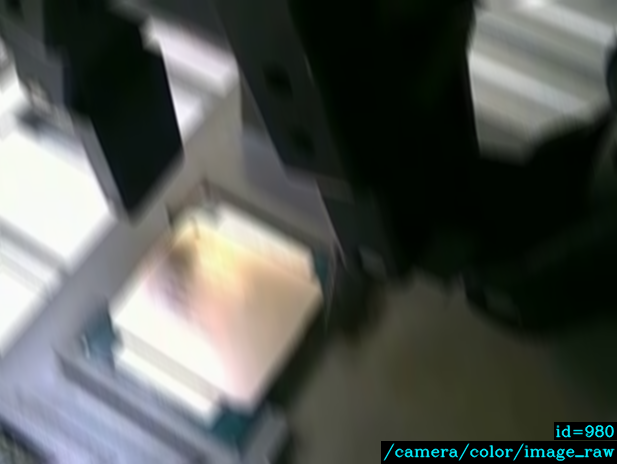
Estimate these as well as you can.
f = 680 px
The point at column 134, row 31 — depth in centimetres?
Estimated at 12.0 cm.
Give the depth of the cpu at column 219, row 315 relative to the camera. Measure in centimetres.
Looks like 16.3 cm.
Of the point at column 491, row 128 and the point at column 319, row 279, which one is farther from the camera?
The point at column 491, row 128, by depth.
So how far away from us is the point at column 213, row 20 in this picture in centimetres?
It's roughly 8.2 cm from the lens.
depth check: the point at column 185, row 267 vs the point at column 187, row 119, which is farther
It would be the point at column 187, row 119.
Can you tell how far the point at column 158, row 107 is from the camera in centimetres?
Looks like 14.3 cm.
